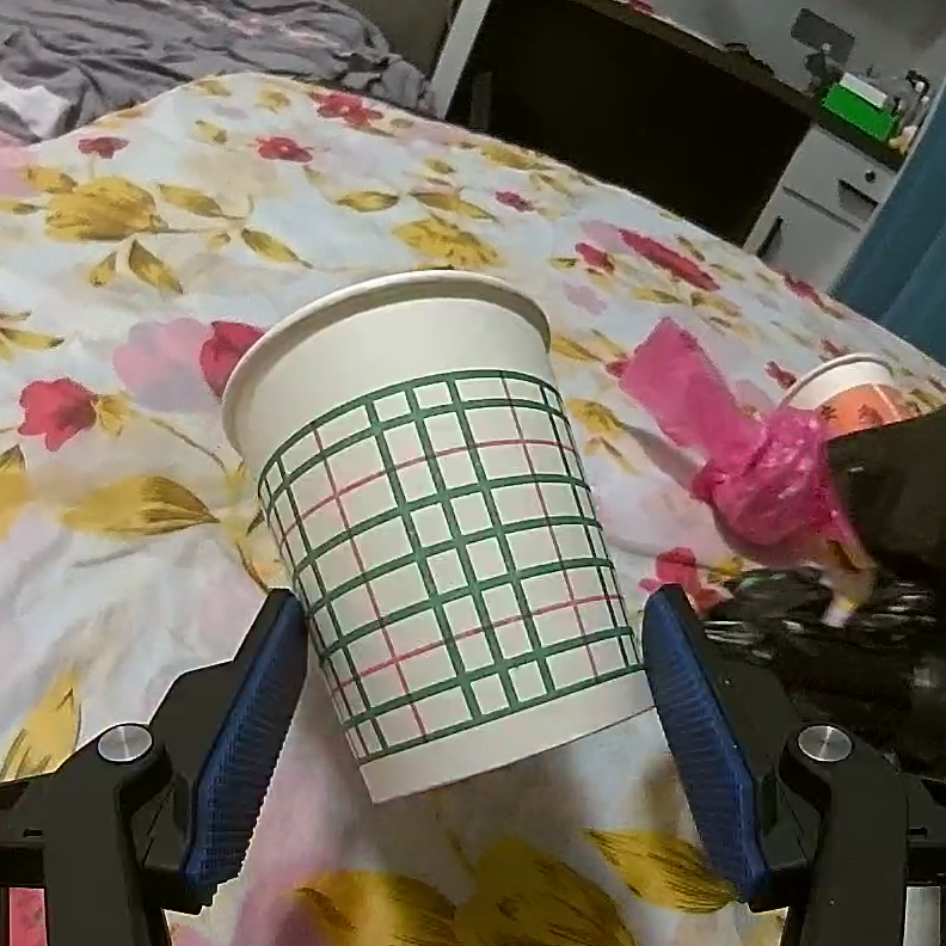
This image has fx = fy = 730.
How wide does the hand have to open to take the checked cup?

~5.2 centimeters

what depth is the checked cup at

~10.9 centimeters

